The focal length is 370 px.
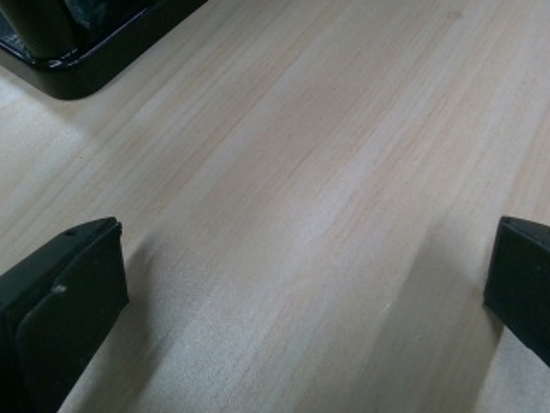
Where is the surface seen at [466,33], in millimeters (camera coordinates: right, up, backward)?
(74, 67, -145)

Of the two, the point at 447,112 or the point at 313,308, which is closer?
the point at 313,308

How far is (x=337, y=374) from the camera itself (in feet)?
0.293

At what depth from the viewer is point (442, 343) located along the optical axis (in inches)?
3.68

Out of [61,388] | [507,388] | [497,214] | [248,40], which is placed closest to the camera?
[61,388]

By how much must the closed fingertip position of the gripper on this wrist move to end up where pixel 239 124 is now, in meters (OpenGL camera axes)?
(-0.019, 0.034, -0.008)

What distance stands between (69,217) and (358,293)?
8.3 centimetres

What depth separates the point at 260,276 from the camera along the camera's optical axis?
0.327 ft

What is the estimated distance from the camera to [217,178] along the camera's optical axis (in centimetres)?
11.2

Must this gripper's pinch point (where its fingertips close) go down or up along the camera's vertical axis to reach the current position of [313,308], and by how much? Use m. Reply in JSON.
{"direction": "down", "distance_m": 0.019}

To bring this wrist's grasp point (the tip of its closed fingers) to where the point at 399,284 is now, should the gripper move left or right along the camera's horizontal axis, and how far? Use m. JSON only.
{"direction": "right", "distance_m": 0.026}

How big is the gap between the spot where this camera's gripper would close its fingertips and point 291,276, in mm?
18

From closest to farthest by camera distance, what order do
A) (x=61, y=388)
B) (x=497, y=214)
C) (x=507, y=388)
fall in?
(x=61, y=388)
(x=507, y=388)
(x=497, y=214)

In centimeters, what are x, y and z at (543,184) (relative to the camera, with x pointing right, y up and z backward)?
(8.2, 0.7, -11.5)

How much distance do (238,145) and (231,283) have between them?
0.044 metres

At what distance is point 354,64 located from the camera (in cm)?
13.5

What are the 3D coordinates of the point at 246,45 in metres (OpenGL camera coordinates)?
(-0.011, 0.060, -0.138)

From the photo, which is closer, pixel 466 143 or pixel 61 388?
pixel 61 388

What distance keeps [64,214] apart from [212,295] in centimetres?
5.0

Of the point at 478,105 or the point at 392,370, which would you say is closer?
the point at 392,370

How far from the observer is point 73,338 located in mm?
66

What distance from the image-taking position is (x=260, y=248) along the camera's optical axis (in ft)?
0.338

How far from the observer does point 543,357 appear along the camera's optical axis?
0.241 feet

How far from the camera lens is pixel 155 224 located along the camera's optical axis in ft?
0.344

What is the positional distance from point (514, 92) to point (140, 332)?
0.472 ft

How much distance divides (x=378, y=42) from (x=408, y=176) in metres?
0.059
